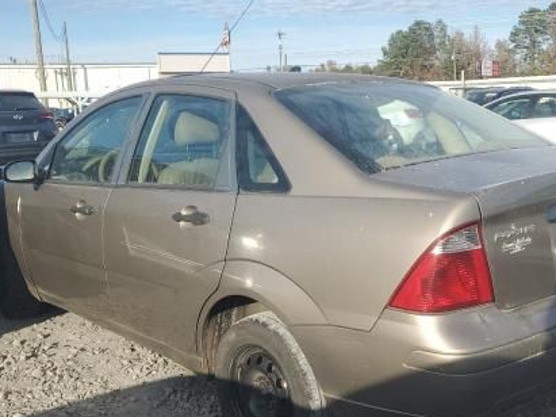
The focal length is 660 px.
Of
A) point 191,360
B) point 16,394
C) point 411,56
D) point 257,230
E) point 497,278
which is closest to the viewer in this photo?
point 497,278

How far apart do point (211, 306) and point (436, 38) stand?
65888 millimetres

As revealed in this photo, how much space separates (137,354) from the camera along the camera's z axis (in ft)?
14.0

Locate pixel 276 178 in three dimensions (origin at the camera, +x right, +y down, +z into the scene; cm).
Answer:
(0, -12, 275)

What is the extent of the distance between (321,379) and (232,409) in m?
0.65

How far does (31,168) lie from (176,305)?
1.74 metres

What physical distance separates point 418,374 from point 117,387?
2.17m

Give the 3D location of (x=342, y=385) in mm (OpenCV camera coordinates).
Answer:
(243, 661, 2437)

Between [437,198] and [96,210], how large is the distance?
2048 mm

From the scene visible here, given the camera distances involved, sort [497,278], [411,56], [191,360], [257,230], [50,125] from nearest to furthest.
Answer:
[497,278]
[257,230]
[191,360]
[50,125]
[411,56]

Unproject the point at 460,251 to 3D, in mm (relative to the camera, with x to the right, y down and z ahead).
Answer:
(619, 144, 2208)

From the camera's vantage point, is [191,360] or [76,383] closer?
[191,360]

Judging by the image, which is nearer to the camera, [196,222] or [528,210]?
[528,210]

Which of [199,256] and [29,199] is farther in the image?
[29,199]

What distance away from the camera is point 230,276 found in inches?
110

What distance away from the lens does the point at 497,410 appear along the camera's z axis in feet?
7.46

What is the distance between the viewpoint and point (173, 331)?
10.6ft

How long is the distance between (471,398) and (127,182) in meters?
2.09

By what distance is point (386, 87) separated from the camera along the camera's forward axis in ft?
11.3

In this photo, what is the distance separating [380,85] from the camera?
345 cm

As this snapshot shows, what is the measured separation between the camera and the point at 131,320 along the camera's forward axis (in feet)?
11.6

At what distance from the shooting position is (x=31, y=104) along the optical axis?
13.3 meters

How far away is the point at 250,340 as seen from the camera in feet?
9.07
